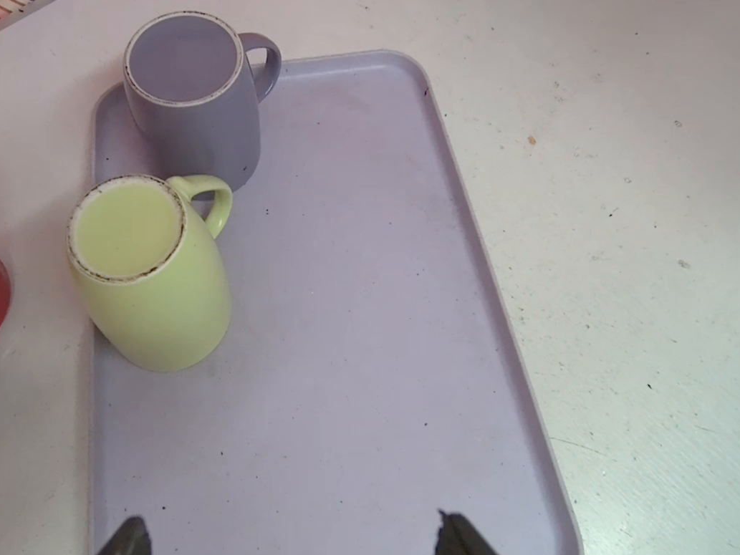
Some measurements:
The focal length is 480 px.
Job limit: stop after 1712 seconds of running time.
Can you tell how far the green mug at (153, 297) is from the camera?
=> From the lens, the green mug at (153, 297) is about 22.1 centimeters away.
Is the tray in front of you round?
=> No, it's rectangular.
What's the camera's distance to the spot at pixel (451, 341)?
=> The spot at pixel (451, 341) sits 33.3 centimeters from the camera.
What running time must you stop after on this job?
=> 1712 seconds
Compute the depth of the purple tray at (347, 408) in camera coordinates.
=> The distance from the camera to the purple tray at (347, 408) comes out to 30.5 centimeters.
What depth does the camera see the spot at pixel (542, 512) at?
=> The spot at pixel (542, 512) appears at a camera distance of 30.2 centimeters.
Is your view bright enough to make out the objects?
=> Yes, the scene is brightly lit and the objects are easy to make out.
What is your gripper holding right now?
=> Nothing can be seen held between the gripper's tips.
